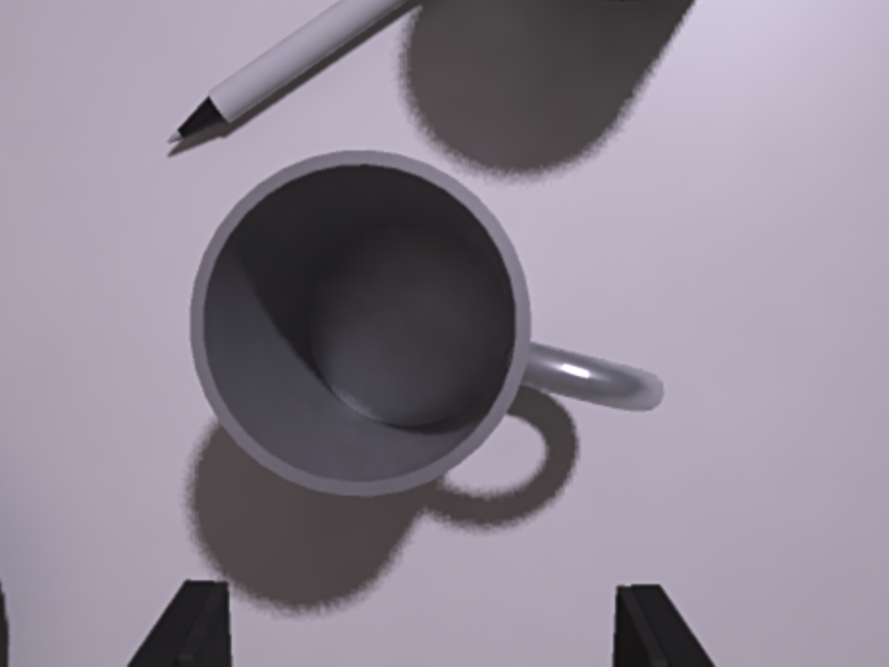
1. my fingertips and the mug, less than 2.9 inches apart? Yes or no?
no
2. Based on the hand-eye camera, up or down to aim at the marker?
up
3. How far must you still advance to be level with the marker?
~5.7 inches
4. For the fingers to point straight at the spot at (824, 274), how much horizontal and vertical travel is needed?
right: 5.0 inches / up: 1.9 inches
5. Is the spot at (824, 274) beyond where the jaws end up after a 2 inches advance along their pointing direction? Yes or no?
yes
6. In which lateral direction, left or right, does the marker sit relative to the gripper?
left
